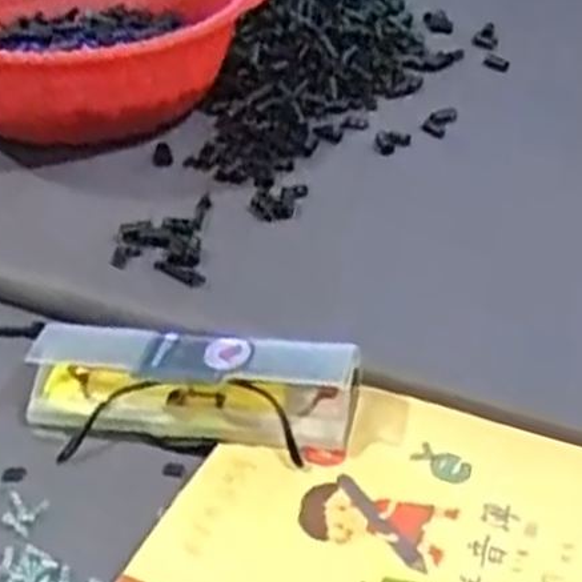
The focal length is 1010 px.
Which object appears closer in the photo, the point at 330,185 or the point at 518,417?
the point at 518,417

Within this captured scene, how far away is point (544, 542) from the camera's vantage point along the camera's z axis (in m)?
0.421

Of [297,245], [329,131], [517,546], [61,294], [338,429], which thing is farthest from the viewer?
[297,245]

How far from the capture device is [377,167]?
69.4 centimetres

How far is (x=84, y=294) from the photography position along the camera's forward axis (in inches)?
21.99

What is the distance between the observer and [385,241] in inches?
29.60

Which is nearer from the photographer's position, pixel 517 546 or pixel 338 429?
pixel 517 546

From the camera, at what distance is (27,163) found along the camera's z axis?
666mm

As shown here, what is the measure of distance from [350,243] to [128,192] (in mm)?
198

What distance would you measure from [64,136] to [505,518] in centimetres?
36.8

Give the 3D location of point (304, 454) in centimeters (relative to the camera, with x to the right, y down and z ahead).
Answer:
(0.6, 7.3, 46.0)

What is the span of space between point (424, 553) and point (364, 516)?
1.19 inches

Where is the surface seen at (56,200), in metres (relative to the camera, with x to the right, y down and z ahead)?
(-0.142, -0.055, 0.625)

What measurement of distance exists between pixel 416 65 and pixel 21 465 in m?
0.442

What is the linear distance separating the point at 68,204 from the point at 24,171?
4.5 cm

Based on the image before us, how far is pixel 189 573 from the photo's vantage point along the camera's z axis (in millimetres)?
415

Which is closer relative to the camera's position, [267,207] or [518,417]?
[518,417]

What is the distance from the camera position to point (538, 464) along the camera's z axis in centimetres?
45.5

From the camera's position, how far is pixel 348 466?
1.494ft

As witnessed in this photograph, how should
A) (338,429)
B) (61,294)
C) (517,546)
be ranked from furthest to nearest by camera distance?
(61,294), (338,429), (517,546)

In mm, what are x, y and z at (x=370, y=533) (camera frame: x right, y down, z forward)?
(33, 100, 425)

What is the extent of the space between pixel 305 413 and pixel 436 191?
11.33 inches

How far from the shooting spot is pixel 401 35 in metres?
0.796
